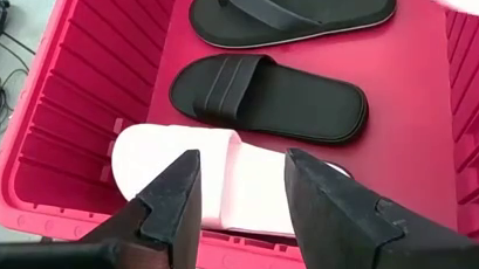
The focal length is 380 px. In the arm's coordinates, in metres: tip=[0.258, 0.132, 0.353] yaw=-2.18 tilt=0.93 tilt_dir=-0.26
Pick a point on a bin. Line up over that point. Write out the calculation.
Bin: at (466, 150)
Spot straight below the gripper: (362, 263)
Error right in the image ≈ 0.115 m
Error up in the image ≈ 0.091 m
Image right, in the arm's axes = (cos(yaw), sin(yaw)) = (cos(-2.18), sin(-2.18)) = (-0.572, -0.820)
Image up, in the arm's axes = (-sin(yaw), cos(yaw)) = (0.820, -0.572)
Move = error right · image right + error up · image up = 0.115 · (-0.572, -0.820) + 0.091 · (0.820, -0.572) = (0.009, -0.146) m
Target = tip + move = (0.258, 0.132) + (0.009, -0.146) = (0.267, -0.014) m
Distance to move = √(0.009² + (-0.146)²) = 0.146 m
Lined up before the move (within 0.02 m)? 0.146 ≥ 0.02, so no
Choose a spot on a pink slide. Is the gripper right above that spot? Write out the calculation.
Pink slide: at (245, 204)
Spot straight below the gripper: (362, 263)
Error right in the image ≈ -0.092 m
Error up in the image ≈ 0.050 m
Image right, in the arm's axes = (cos(yaw), sin(yaw)) = (cos(-2.18), sin(-2.18)) = (-0.572, -0.820)
Image up, in the arm's axes = (-sin(yaw), cos(yaw)) = (0.820, -0.572)
Move = error right · image right + error up · image up = -0.092 · (-0.572, -0.820) + 0.050 · (0.820, -0.572) = (0.094, 0.047) m
Target = tip + move = (0.258, 0.132) + (0.094, 0.047) = (0.352, 0.179) m
Distance to move = √(0.094² + 0.047²) = 0.105 m
Lined up (within 0.02 m)? 0.105 ≥ 0.02, so no
